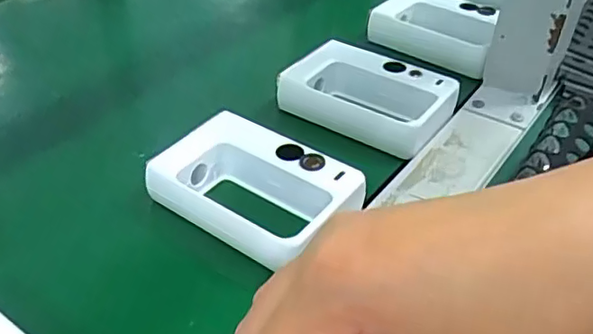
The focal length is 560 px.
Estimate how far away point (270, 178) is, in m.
0.27
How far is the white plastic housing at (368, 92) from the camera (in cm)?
34.9
